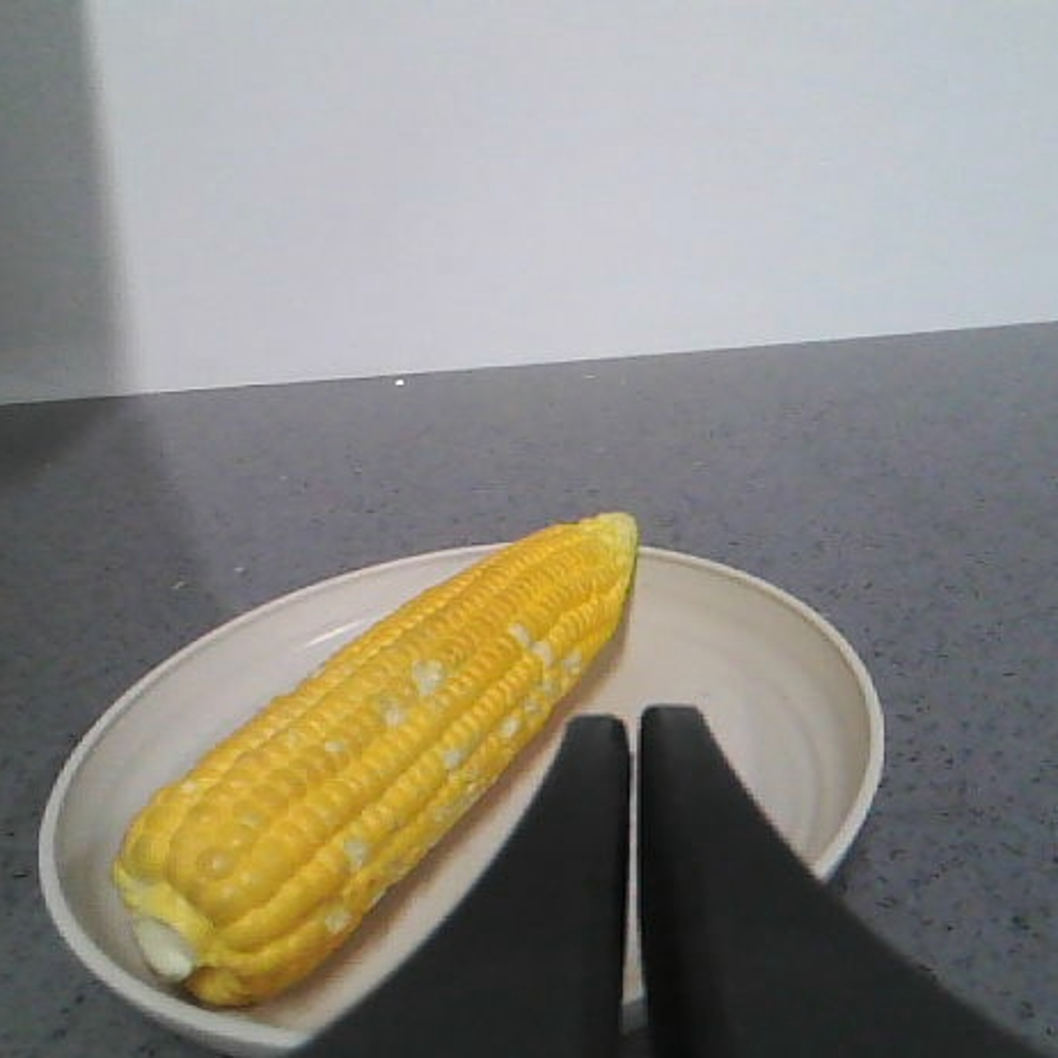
* **true width of the corn:** 4.7 centimeters
* **true distance the plate located at (713,640) to the corn located at (255,859):** 14.5 centimeters
* **nearer to lens (the plate / the corn):** The corn
